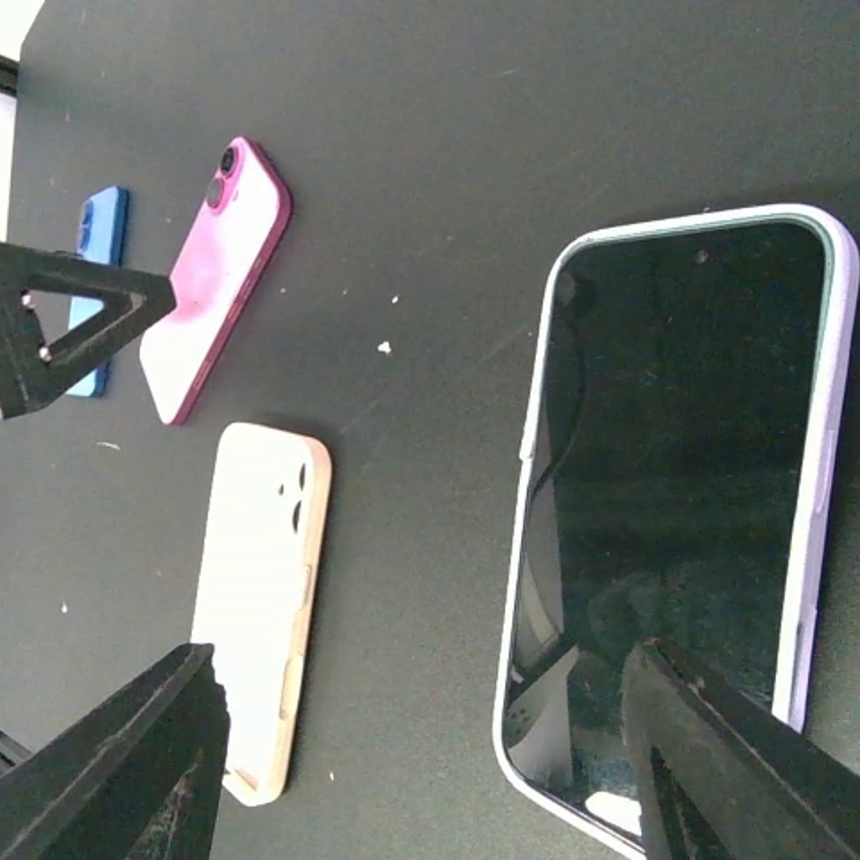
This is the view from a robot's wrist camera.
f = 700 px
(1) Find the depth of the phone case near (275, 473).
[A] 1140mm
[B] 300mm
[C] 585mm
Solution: [B]
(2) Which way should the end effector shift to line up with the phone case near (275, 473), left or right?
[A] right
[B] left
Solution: [B]
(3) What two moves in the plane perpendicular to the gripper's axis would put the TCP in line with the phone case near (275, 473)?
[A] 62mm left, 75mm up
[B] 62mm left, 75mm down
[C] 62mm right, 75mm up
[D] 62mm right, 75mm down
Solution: [B]
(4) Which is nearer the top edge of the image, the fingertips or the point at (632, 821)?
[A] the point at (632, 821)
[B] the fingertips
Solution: [B]
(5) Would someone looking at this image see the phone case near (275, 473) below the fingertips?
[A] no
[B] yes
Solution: [A]
